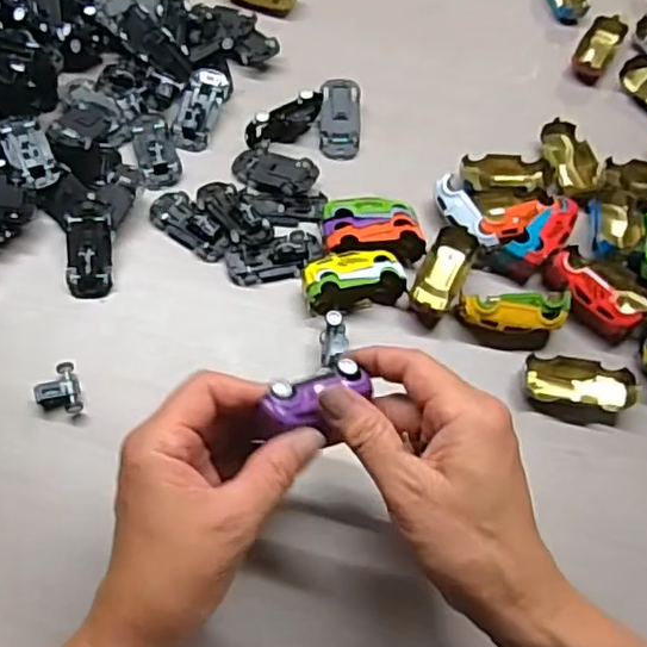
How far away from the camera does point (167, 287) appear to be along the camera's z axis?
0.468 meters

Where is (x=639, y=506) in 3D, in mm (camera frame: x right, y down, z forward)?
(180, 108, 446)

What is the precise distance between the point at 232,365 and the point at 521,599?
8.61 inches

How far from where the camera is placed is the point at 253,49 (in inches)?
21.91

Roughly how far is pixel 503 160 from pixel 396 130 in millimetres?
84

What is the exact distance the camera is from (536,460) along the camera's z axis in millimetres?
456

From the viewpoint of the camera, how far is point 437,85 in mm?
587

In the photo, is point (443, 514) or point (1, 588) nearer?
point (443, 514)

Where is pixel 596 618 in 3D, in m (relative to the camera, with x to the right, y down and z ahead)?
(0.107, 0.120, 0.305)

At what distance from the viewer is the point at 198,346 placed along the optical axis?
451 millimetres

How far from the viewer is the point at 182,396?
1.041 ft

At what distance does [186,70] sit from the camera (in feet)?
1.747

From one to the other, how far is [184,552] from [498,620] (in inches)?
5.07

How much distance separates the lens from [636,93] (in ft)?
1.969

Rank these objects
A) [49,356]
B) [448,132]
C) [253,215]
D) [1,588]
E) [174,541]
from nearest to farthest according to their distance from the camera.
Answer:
1. [174,541]
2. [1,588]
3. [49,356]
4. [253,215]
5. [448,132]

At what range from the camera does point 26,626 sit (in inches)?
14.56

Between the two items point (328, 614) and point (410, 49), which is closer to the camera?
point (328, 614)

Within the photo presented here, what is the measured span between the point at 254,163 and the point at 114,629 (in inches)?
13.34

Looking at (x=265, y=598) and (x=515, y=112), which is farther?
(x=515, y=112)

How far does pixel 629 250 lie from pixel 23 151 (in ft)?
1.367

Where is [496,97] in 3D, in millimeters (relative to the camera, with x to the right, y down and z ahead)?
(134, -184, 589)

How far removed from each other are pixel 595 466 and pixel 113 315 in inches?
12.37

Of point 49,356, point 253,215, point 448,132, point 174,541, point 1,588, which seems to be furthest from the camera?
point 448,132
